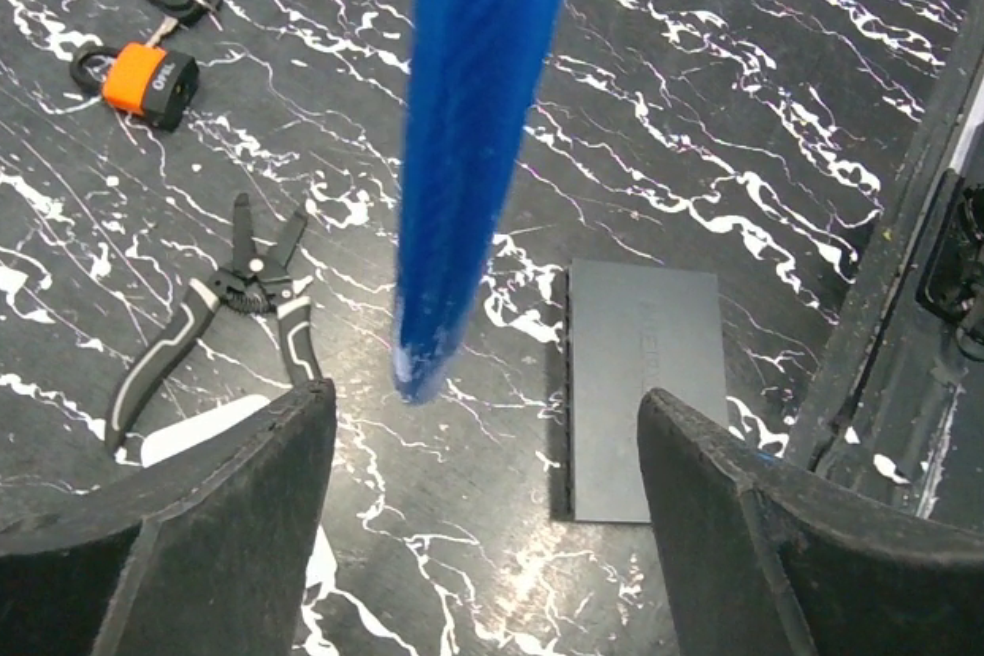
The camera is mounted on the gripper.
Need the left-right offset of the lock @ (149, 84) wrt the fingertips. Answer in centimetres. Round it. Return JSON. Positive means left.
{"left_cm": 21}
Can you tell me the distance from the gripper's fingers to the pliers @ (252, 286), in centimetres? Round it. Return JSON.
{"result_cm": 30}
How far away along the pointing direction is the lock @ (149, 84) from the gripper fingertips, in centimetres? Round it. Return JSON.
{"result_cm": 29}
